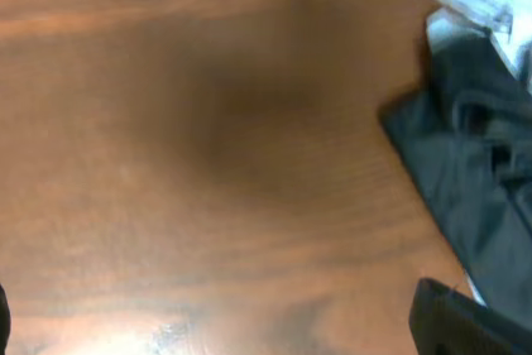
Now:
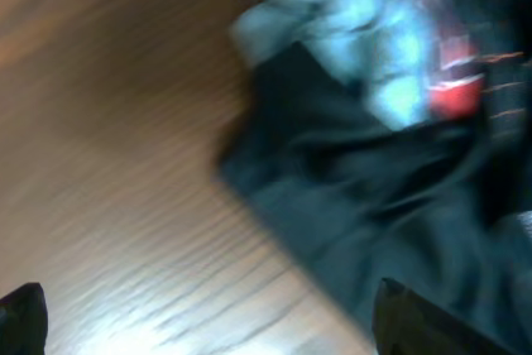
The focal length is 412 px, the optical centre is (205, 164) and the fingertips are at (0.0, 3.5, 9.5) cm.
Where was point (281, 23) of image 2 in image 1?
[460, 27]
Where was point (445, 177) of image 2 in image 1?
out of view
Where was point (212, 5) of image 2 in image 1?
[406, 4]
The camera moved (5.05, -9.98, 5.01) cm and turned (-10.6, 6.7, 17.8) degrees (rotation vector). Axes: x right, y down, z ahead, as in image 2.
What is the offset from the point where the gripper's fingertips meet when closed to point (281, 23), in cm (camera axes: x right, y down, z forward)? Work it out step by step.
In image 1: (460, 27)
Lens distortion: small
With the camera's turn undone = (460, 27) rotated by (10.6, -6.7, -17.8) degrees = (353, -122)
Shift in y = -122 - 23 = -145 px
Pixels from centre = -122 - 164 = -286 px
Depth = (focal length * move down - pixels from centre * move ahead) / shift = (412 * (-9.98) - (-286) * 5.01) / (-145) = (-4111.76 - (-1432.86)) / (-145) = -2678.9 / (-145) = 18.5 cm
Right of the camera = (x - centre x) * depth / focal length = (281 - 205) * 18.5 / 412 = 3.4 cm
Down from the camera = (y - centre y) * depth / focal length = (23 - 164) * 18.5 / 412 = -6.3 cm
From the fingertips = (right, down, depth) - fingertips = (3.4, -6.3, 18.5) - (0.0, 3.5, 9.5) = (3.4, -9.8, 9.0) cm
Is that point where the fingertips would close? no
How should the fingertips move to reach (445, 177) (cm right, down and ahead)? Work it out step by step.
In image 1: out of view, so can't triangulate
Estimated depth ≈ 16.7 cm
Right of the camera = (x - centre x) * depth / focal length = (445 - 205) * 16.7 / 412 = 9.7 cm
Down from the camera = (y - centre y) * depth / focal length = (177 - 164) * 16.7 / 412 = 0.5 cm
From the fingertips = (right, down, depth) - fingertips = (9.7, 0.5, 16.7) - (0.0, 3.5, 9.5) = (9.7, -3.0, 7.2) cm
Is that point where the fingertips would close? no
